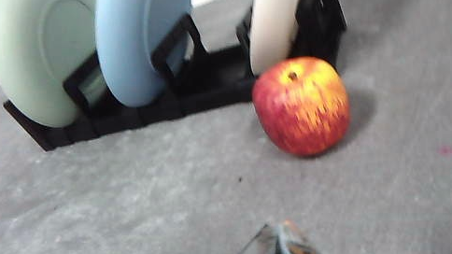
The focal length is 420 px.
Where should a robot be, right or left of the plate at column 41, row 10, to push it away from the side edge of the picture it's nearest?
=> left
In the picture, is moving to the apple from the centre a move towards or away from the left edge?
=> away from
